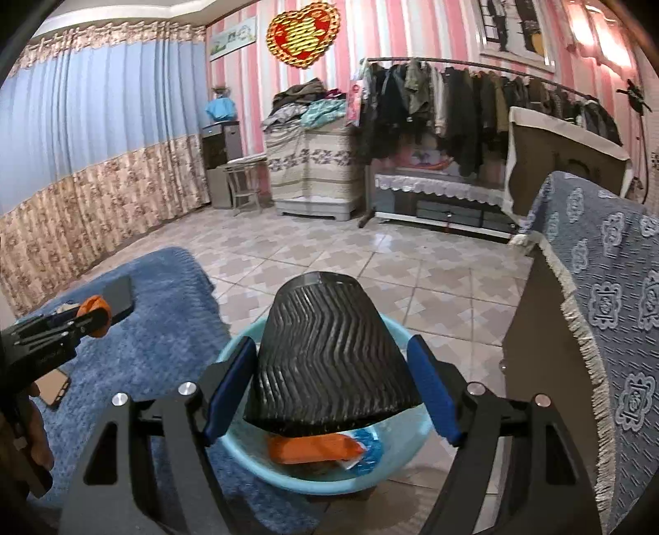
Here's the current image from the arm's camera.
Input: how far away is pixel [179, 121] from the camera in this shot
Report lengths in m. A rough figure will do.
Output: It's about 2.16 meters away.
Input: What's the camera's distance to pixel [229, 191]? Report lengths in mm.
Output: I'd estimate 2627 millimeters.
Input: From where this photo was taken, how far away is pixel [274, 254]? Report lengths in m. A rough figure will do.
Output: 1.64 meters, roughly.
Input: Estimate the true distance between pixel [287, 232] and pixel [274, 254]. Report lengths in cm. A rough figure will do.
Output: Approximately 36 centimeters.
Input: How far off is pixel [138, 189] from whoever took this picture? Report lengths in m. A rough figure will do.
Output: The depth is 2.03 meters.
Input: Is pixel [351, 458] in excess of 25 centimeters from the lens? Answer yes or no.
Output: Yes
